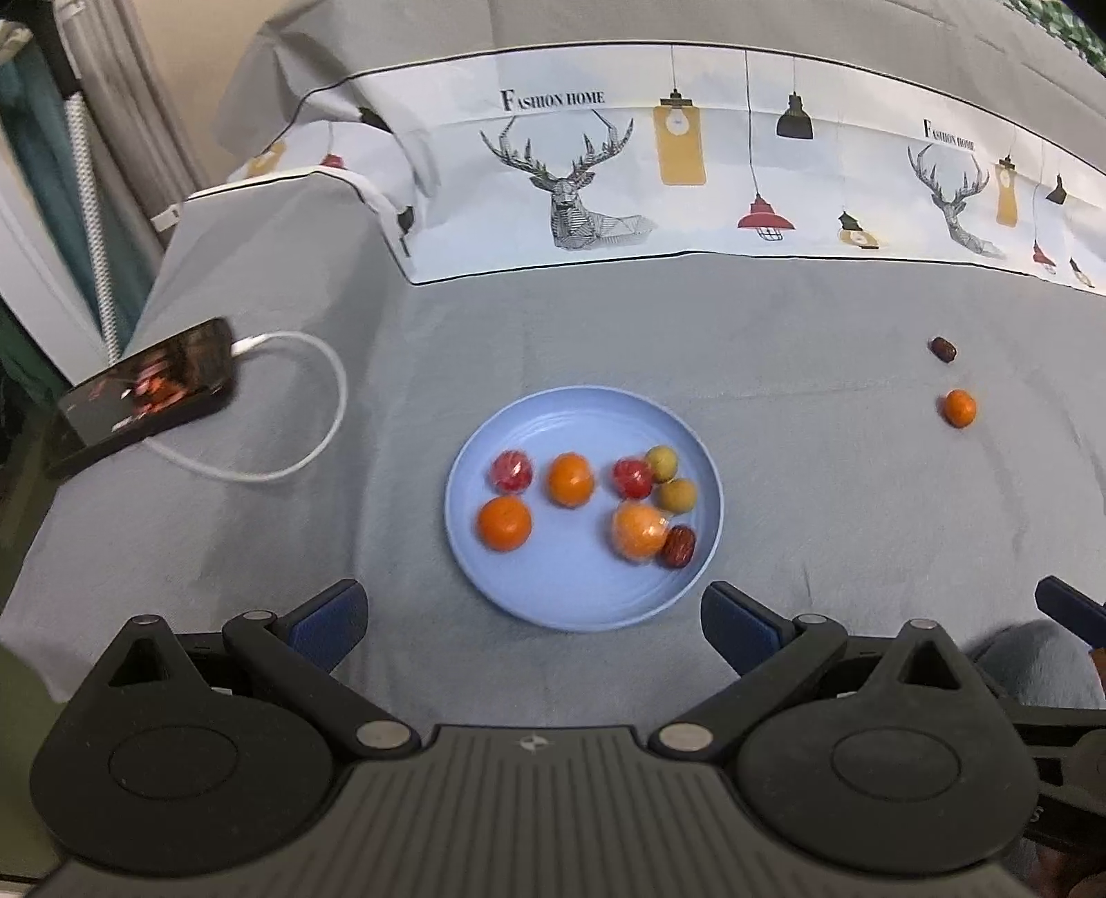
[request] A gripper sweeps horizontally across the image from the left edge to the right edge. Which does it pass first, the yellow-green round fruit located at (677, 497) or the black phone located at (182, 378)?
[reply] The black phone.
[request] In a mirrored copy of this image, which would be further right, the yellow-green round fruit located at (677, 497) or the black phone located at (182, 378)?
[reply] The black phone.
